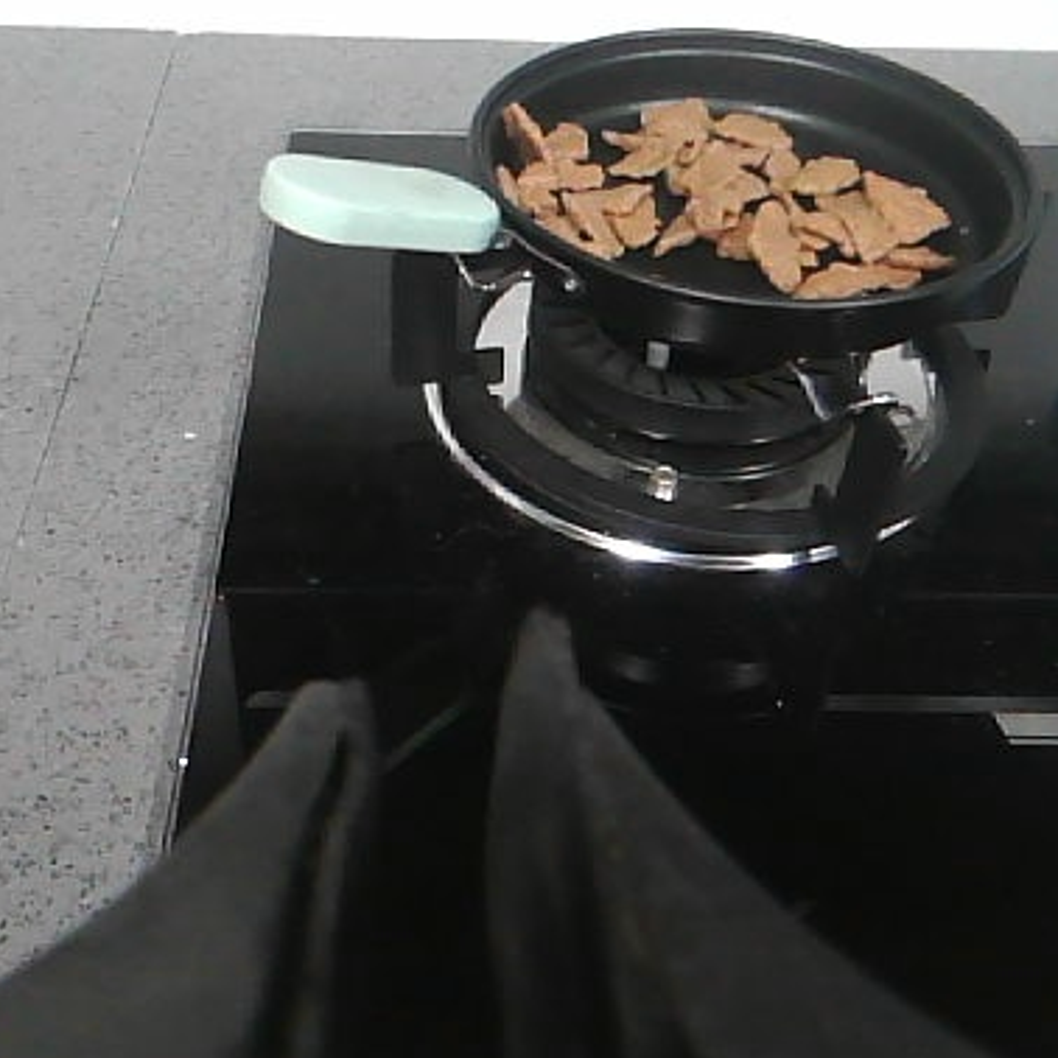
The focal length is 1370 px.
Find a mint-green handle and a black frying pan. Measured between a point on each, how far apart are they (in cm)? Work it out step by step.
Mint-green handle: at (362, 205), depth ≈ 31.8 cm
Black frying pan: at (846, 102), depth ≈ 45.6 cm
Gap in the image plane ≈ 16.2 cm
Depth gap = 45.6 − 31.8 = 13.8 cm
Straight-line distance = √(gap in the image plane² + depth gap²) = √(16.2² + 13.8²) = 21.3 cm
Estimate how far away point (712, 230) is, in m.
0.396
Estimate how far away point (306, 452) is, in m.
0.431
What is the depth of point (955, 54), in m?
0.671
